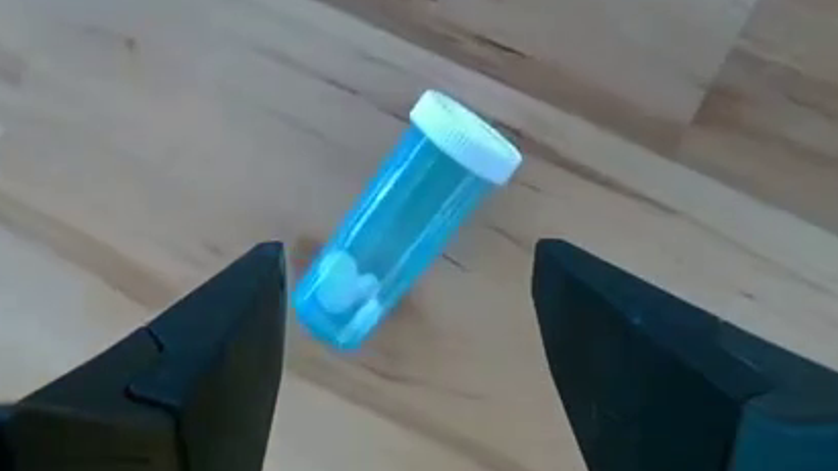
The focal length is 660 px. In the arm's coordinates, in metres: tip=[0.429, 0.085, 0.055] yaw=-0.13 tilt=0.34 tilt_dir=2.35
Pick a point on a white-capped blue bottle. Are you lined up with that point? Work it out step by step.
White-capped blue bottle: at (451, 162)
Where the gripper would land: (456, 203)
Offset right in the image: about 0.000 m
Offset up in the image: about 0.010 m
Image right, in the arm's axes = (cos(yaw), sin(yaw)) = (cos(-0.13), sin(-0.13)) = (0.992, -0.130)
Image up, in the arm's axes = (-sin(yaw), cos(yaw)) = (0.130, 0.992)
Move = offset right * image right + offset up * image up = 0.000 * (0.992, -0.130) + 0.010 * (0.130, 0.992) = (0.001, 0.010) m
Target = tip + move = (0.429, 0.085) + (0.001, 0.010) = (0.430, 0.095) m
Length of the move = sqrt(0.001^2 + 0.010^2) = 0.010 m
Lined up (within 0.02 m)? 0.010 < 0.02, so yes
